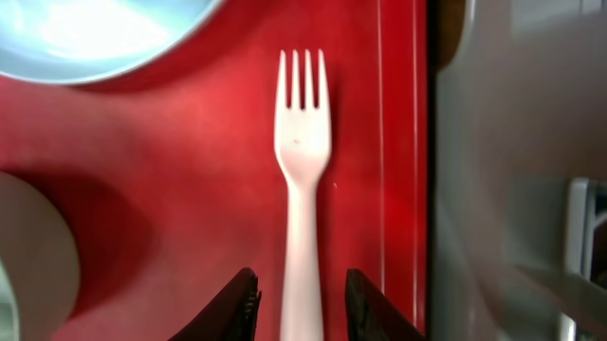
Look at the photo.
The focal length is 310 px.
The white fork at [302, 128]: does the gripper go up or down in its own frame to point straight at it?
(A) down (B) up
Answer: B
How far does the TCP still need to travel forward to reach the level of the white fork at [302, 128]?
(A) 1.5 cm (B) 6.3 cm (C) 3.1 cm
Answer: B
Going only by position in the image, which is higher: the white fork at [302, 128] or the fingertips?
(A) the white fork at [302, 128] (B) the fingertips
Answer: A
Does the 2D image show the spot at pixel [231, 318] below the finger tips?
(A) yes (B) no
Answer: A
